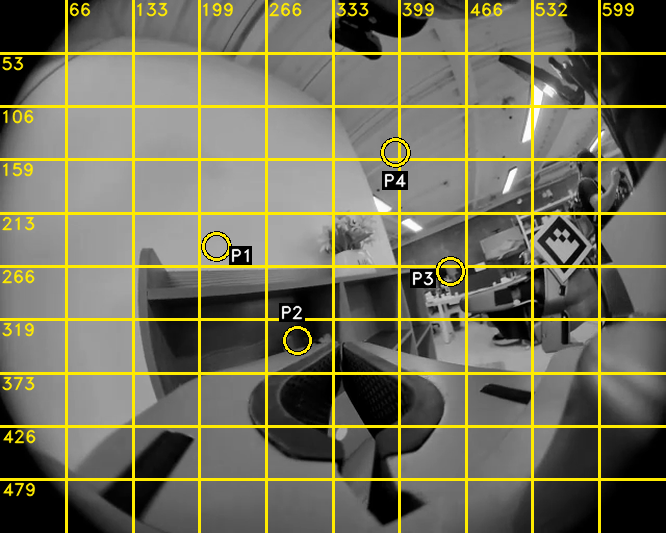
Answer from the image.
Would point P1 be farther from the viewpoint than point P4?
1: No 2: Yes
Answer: 1
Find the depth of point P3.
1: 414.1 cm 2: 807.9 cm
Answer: 1
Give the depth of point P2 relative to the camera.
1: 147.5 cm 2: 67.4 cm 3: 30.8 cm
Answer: 3
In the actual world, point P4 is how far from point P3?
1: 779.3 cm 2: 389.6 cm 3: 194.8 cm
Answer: 2
